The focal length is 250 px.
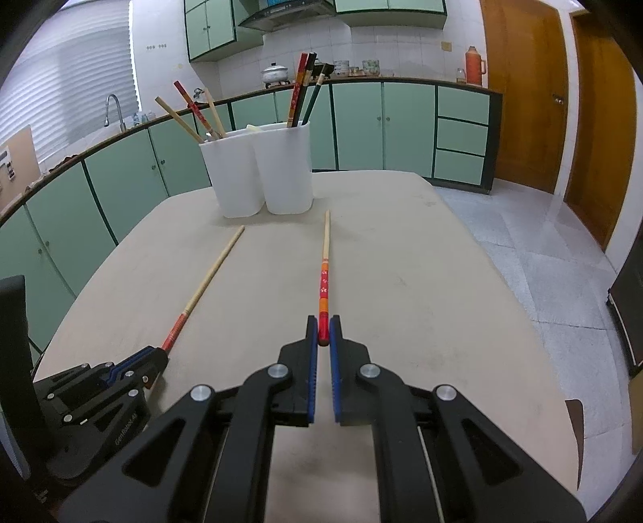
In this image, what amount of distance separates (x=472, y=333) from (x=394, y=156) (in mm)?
1684

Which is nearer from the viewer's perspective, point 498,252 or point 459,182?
point 498,252

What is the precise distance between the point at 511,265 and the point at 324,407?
117.0cm

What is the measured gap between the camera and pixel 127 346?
0.572ft

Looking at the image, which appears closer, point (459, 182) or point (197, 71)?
point (459, 182)

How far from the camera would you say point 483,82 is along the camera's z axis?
1.285 m

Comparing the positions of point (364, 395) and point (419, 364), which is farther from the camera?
point (419, 364)

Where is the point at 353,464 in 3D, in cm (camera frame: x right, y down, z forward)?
(1.7, 11.4, 10.4)

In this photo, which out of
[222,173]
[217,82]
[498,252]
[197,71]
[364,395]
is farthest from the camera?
[217,82]

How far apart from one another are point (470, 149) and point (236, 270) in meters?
1.715

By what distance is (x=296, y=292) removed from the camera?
0.219 m

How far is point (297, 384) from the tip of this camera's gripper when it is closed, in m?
0.057

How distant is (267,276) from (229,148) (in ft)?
0.575

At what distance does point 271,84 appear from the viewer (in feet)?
5.526

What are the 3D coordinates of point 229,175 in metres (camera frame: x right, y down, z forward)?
(-0.127, -0.119, 0.302)

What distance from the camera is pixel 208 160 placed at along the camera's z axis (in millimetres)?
286

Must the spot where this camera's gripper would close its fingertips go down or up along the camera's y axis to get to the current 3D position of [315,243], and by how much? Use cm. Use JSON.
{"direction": "up", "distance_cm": 5.9}

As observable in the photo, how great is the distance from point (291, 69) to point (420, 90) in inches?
51.12

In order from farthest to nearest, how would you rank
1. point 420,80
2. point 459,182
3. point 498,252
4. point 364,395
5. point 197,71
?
point 197,71 → point 459,182 → point 420,80 → point 498,252 → point 364,395

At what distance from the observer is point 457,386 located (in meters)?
0.132

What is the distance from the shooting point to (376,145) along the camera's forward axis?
1579 mm

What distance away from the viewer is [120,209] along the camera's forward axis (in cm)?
107.2

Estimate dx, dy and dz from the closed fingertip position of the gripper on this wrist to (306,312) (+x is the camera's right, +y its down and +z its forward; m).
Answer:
(-0.015, 0.004, 0.069)

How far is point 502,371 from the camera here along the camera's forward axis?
131mm

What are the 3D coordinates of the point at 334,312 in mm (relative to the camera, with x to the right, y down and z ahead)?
(9, 40, 197)

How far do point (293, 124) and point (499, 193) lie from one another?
6.308ft

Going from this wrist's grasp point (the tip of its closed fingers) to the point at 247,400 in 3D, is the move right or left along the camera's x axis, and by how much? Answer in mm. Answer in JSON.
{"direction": "left", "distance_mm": 23}
